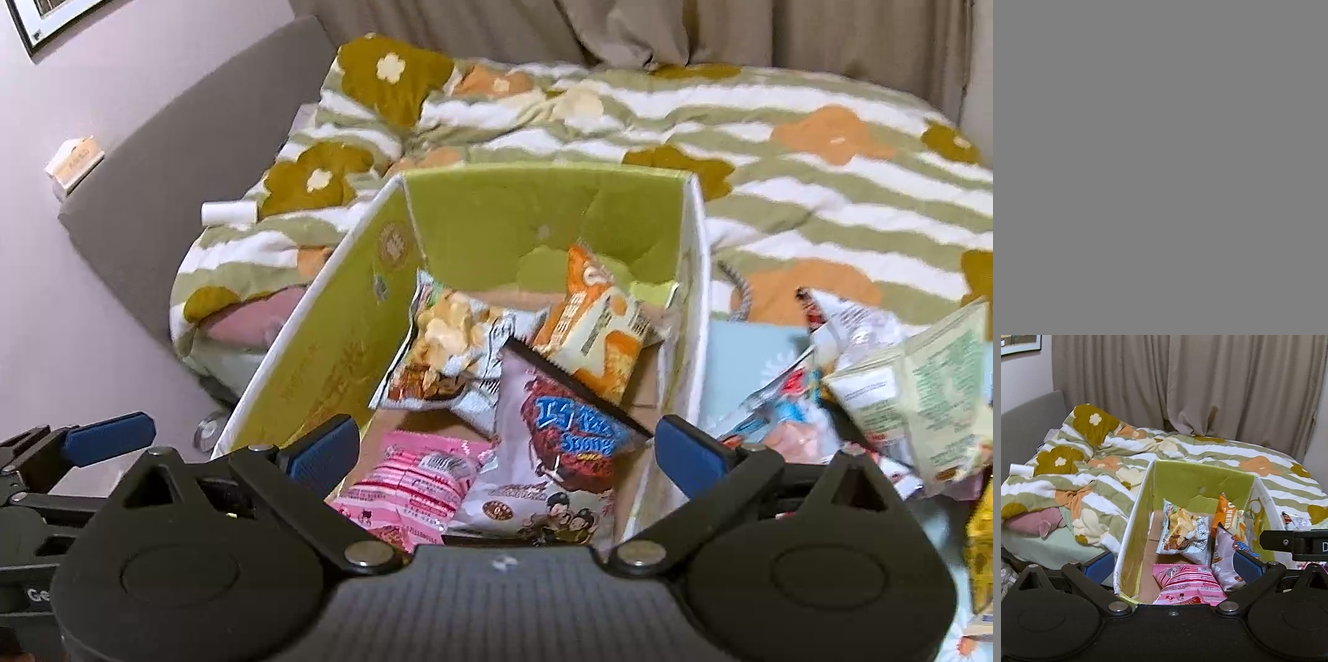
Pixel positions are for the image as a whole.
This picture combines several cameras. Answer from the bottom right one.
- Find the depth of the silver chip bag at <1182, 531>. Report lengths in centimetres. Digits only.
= 33.4
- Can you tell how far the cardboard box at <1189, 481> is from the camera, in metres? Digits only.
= 0.427
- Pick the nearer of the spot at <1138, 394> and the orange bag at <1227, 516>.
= orange bag at <1227, 516>
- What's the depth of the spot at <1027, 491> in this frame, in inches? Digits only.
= 24.2
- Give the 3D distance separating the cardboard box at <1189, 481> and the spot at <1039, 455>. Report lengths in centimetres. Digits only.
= 87.8
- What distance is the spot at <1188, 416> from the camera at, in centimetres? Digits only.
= 131.7
